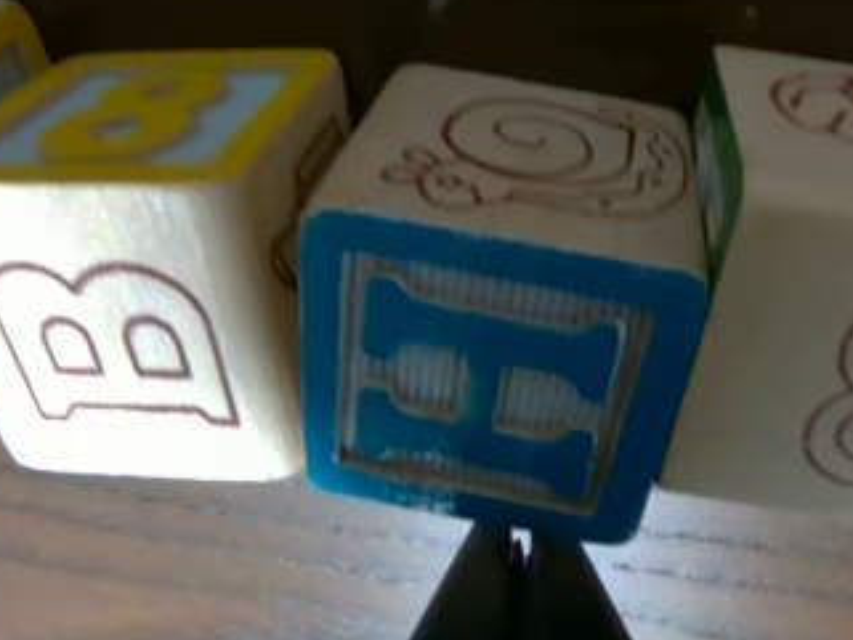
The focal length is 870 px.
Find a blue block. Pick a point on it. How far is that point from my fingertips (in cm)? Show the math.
Where the fingertips would meet: pixel (503, 583), depth ≈ 9.5 cm
Blue block: pixel (498, 351), depth ≈ 6.4 cm
Forward = object depth − fingertip depth = 6.4 − 9.5 = -3.1 cm
Right of the fingertips ≈ 0.0 cm
Down from the fingertips ≈ -2.9 cm
Total distance = √(forward² + right² + down²) = √((-3.1)² + 0.0² + (-2.9)²) = 4.2 cm
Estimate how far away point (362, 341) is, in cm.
6.6
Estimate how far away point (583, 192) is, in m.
0.07
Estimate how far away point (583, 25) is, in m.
0.08
